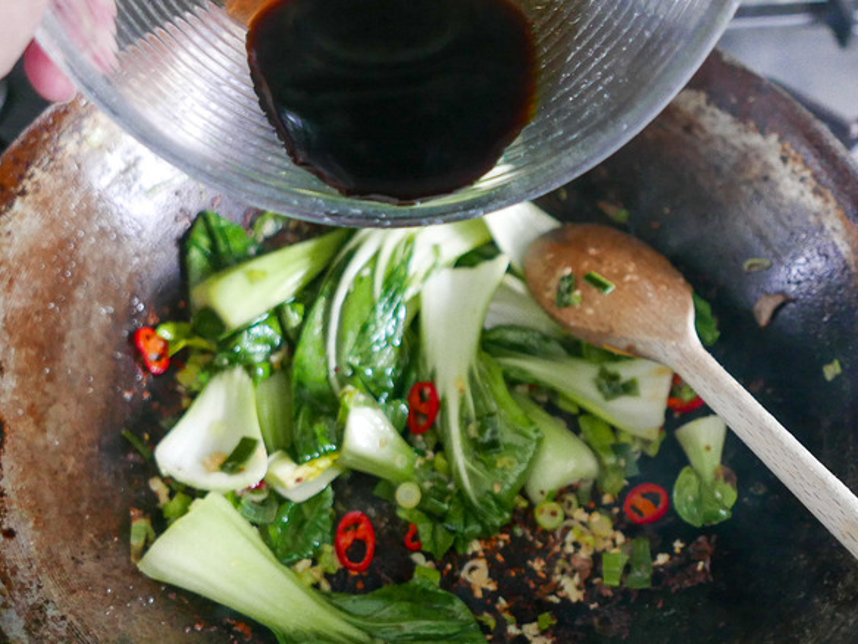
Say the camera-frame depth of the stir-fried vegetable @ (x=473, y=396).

400 millimetres

